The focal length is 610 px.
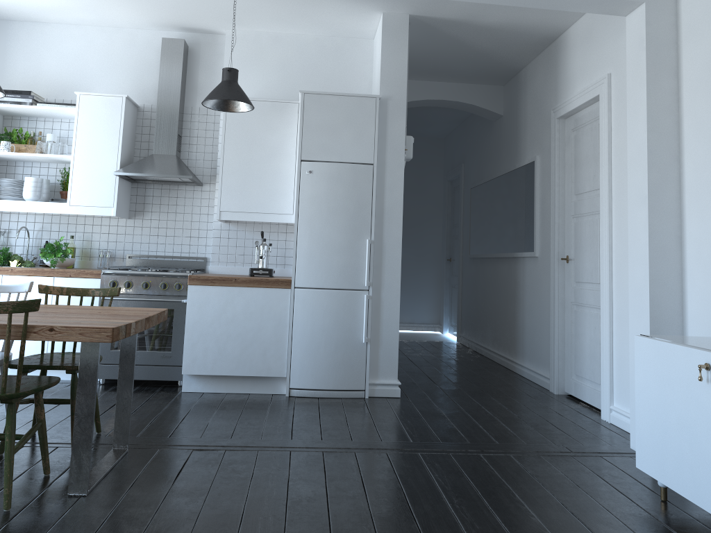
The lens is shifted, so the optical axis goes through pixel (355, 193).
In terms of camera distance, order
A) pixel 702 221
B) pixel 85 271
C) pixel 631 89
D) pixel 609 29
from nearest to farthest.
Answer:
1. pixel 702 221
2. pixel 631 89
3. pixel 609 29
4. pixel 85 271

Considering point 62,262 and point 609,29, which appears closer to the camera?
point 609,29

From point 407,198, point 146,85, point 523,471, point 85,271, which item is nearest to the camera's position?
point 523,471

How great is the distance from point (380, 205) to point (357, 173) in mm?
322

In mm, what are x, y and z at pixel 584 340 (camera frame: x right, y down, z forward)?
(1797, 1150, 4788)

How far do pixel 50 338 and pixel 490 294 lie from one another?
5.42m

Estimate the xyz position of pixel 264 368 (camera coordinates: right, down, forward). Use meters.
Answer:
(-0.69, 1.32, 4.63)

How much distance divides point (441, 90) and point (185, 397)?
4.24 m

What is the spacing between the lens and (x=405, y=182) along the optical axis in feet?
32.3

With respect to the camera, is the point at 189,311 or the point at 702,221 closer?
the point at 702,221

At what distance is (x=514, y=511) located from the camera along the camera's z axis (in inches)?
103

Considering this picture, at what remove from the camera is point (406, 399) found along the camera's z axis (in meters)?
4.69

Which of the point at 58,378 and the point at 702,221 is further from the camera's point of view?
the point at 702,221

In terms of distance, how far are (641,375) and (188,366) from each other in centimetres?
314

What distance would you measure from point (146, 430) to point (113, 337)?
133cm

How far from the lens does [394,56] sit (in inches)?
199

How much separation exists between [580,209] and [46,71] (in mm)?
4848

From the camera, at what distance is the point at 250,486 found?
9.08 feet

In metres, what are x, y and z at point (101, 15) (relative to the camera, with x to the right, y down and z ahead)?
(-2.24, -1.57, 5.39)

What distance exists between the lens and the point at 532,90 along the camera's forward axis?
6.07m

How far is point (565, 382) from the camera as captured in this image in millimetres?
5104

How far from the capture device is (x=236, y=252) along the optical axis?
5390mm

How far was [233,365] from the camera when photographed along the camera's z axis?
15.1ft
